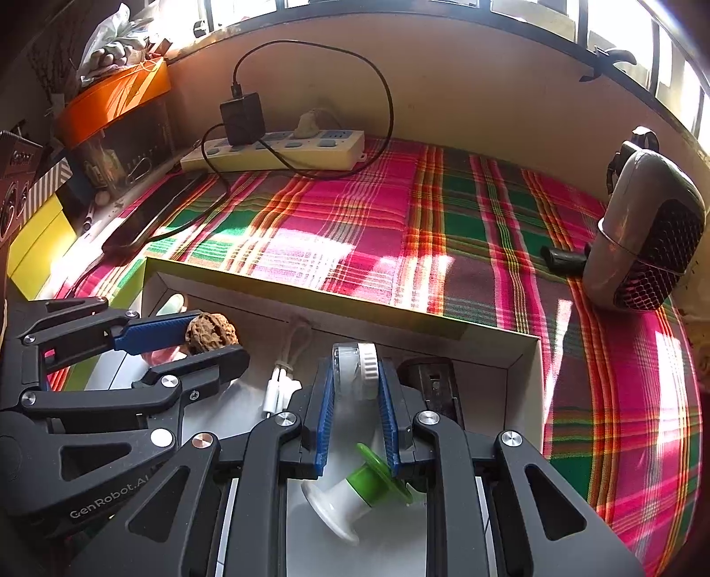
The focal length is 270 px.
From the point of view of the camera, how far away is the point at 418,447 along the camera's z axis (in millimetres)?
69

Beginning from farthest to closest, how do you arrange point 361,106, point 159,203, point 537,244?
1. point 361,106
2. point 159,203
3. point 537,244

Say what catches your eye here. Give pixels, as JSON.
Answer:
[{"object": "clear white-capped bottle", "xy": [357, 371]}]

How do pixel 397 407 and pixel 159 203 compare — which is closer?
pixel 397 407

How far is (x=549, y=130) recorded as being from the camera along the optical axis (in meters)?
0.25

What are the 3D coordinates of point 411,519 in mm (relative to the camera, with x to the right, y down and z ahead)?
(26, 99, 90)

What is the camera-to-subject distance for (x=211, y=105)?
34.7 cm

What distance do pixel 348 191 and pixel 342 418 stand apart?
0.20 meters

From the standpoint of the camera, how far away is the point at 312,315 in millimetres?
140

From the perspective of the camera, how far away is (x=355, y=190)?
0.812ft

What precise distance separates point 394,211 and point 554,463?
22.0cm

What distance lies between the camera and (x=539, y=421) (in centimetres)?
8.3

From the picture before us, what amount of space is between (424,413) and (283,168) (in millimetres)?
297

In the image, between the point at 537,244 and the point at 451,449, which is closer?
the point at 451,449

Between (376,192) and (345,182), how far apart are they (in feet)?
0.12

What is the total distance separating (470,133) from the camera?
30.2 centimetres

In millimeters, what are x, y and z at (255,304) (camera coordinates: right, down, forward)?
(-56, 4, 150)

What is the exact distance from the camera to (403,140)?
337 millimetres
